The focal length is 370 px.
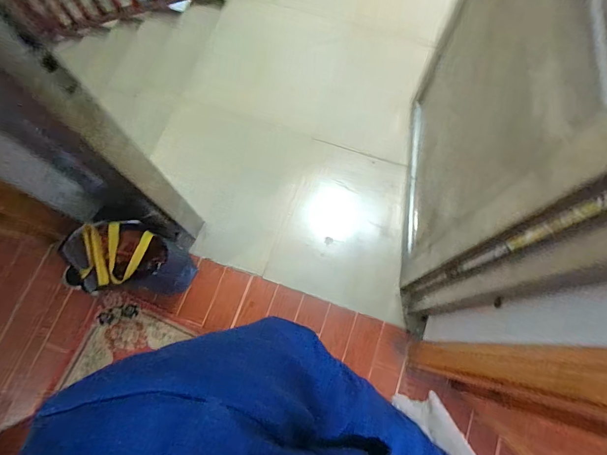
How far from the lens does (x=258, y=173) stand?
4.838 feet

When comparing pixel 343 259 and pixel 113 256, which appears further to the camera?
pixel 343 259

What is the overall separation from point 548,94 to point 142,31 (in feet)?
7.129

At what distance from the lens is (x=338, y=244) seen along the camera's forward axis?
1.385m

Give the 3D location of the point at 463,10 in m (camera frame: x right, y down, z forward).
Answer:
(0.442, -0.602, 1.033)

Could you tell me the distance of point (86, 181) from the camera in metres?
1.197

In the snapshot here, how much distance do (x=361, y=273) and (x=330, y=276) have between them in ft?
0.372

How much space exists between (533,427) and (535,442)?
43 millimetres

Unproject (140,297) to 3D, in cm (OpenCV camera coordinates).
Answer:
(-53.5, 23.1, 122.8)

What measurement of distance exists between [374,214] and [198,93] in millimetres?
985

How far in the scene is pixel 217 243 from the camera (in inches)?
54.92

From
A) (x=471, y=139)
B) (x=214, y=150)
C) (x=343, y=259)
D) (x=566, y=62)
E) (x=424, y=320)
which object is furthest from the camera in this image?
(x=214, y=150)

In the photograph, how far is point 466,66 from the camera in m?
0.969

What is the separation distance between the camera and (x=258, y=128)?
5.126ft

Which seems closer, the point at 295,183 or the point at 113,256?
the point at 113,256

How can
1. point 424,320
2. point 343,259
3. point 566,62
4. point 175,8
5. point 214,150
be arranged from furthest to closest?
point 175,8 → point 214,150 → point 343,259 → point 424,320 → point 566,62

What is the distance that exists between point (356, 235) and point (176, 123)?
920mm

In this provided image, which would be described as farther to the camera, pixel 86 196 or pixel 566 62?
pixel 86 196

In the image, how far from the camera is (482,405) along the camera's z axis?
1205mm

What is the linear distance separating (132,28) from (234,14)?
84.6 centimetres

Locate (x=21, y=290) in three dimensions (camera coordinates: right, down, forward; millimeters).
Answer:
(-1018, 227, 1348)

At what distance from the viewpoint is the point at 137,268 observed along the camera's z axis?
113.5cm

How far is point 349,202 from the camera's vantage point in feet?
4.639
